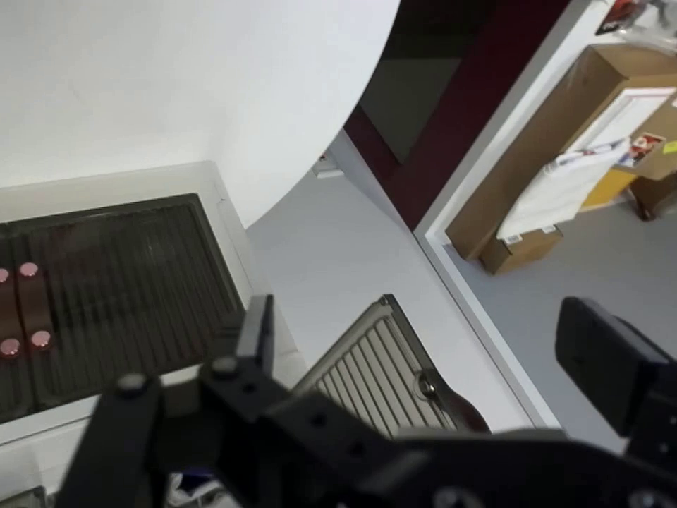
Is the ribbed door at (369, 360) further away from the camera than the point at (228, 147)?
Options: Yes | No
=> No
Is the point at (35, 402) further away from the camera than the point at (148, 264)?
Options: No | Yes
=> No
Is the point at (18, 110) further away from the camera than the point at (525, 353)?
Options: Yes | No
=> No
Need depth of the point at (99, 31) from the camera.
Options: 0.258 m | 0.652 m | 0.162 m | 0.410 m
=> 0.410 m
